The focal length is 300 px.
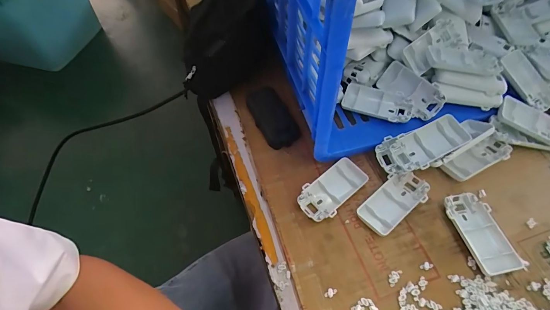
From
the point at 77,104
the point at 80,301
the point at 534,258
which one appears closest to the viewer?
the point at 80,301

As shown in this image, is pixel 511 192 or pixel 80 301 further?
pixel 511 192

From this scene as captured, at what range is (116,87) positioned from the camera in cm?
152.7

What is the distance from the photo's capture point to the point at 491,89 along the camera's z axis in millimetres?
409

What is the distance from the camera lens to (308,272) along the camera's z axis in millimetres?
348

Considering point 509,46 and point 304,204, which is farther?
point 509,46

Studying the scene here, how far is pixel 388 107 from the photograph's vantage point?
434 mm

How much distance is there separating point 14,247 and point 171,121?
35.95 inches

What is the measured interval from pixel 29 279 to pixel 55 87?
158.7cm

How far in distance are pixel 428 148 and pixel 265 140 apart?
221 mm

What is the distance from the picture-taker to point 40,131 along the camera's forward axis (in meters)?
1.53

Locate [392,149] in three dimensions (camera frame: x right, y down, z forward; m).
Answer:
(0.153, -0.007, 0.391)

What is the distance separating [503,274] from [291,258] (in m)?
0.23

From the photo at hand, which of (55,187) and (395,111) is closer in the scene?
(395,111)

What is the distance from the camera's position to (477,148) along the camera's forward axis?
1.389 ft

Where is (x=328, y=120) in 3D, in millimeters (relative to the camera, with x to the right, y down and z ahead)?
(62, -40, 349)

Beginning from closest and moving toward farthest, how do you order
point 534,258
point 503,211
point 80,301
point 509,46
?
point 80,301 → point 534,258 → point 503,211 → point 509,46

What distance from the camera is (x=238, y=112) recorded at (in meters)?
0.49

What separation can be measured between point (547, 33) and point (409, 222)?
0.40 m

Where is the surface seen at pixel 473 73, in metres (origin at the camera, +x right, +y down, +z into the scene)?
(0.268, -0.110, 0.403)

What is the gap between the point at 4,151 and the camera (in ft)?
4.83

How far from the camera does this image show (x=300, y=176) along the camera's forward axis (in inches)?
16.25

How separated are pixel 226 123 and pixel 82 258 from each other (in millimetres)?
259
